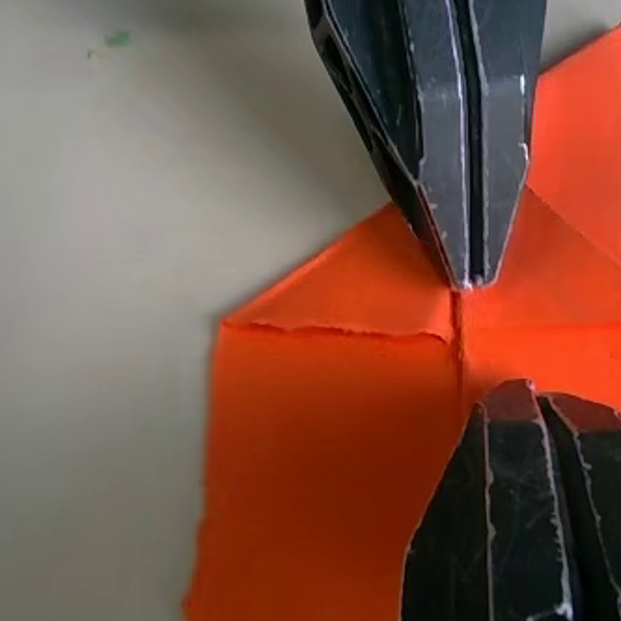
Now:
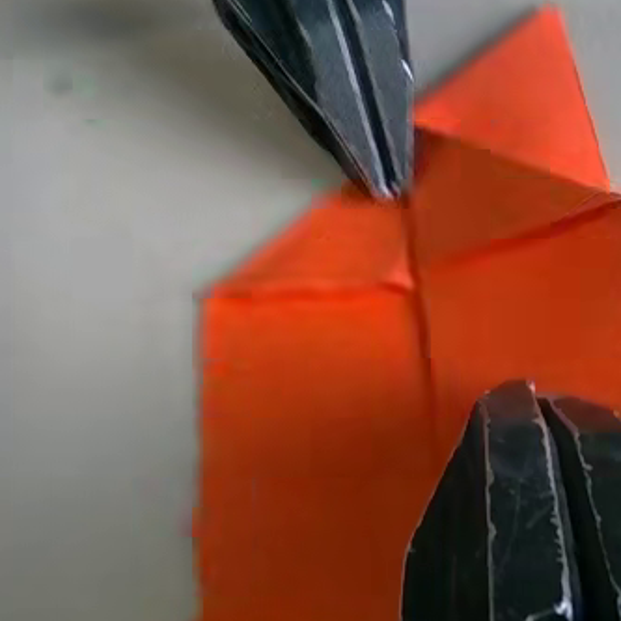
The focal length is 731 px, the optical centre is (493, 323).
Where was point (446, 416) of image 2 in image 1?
hidden
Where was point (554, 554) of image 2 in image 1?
on the gripper
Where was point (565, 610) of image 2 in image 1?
on the gripper
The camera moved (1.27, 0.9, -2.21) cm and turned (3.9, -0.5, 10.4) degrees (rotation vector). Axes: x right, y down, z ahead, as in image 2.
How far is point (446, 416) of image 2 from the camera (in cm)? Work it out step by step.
Match in image 1: hidden, so can't triangulate
Depth ≈ 10.9 cm
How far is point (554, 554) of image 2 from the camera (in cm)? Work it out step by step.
Match in image 1: it moves with the camera, so can't triangulate
Depth ≈ 6.1 cm
